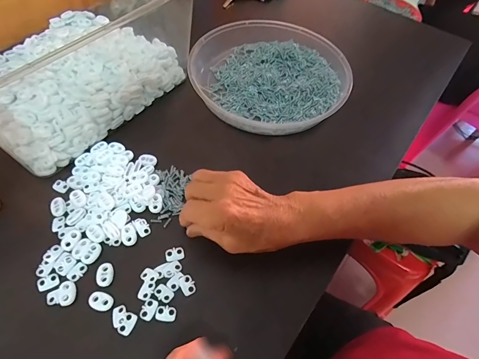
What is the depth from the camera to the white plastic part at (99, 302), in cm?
29.3
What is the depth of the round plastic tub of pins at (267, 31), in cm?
47.1
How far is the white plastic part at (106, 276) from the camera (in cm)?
30.7
